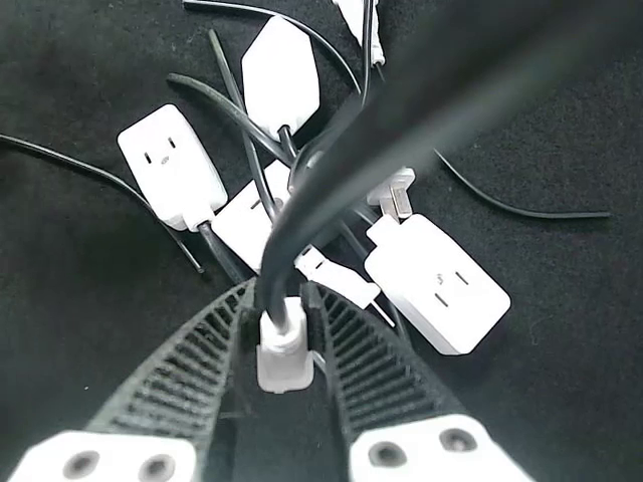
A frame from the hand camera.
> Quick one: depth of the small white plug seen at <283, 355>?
I'd say 0.119 m.
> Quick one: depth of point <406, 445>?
I'd say 0.076 m.
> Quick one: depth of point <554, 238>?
I'd say 0.188 m.
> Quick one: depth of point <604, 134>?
I'd say 0.199 m.
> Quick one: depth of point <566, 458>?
I'd say 0.164 m.
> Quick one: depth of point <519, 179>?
I'd say 0.196 m.
